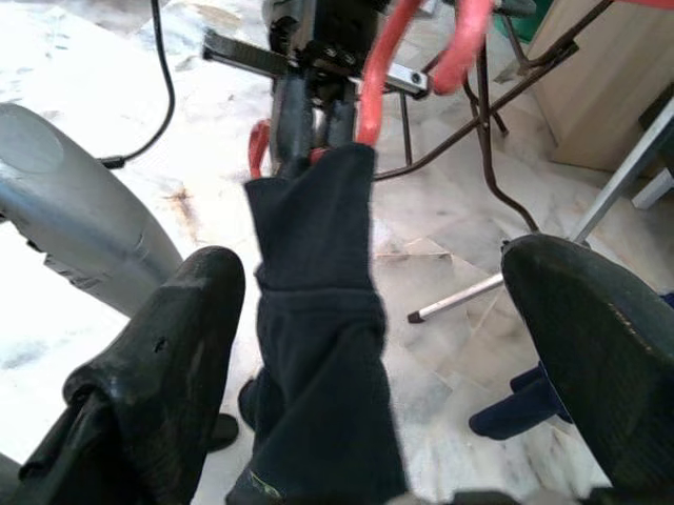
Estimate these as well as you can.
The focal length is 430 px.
(1) What distance separates pixel column 631, row 280 from the camera?
1. 0.144 m
2. 0.076 m
3. 0.040 m
4. 0.021 m
Solution: 2.
(2) Tell me how far into the scene pixel column 414, row 457 sits, measured from the camera.
1. 1.668 m
2. 6.203 m
3. 0.865 m
4. 3.216 m
Solution: 3.
(3) How far does pixel column 274, row 143 lie from the point of view of this shot?
1. 0.906 m
2. 0.206 m
3. 0.337 m
4. 0.553 m
Solution: 2.
(4) In this picture, how far from the camera is pixel column 493, row 245?
1. 1.208 m
2. 2.312 m
Solution: 1.
(5) Find the real distance, not the image one, between pixel column 55, row 365 and pixel column 493, row 245.
1. 1.100 m
2. 0.691 m
3. 0.435 m
4. 1.749 m
Solution: 1.
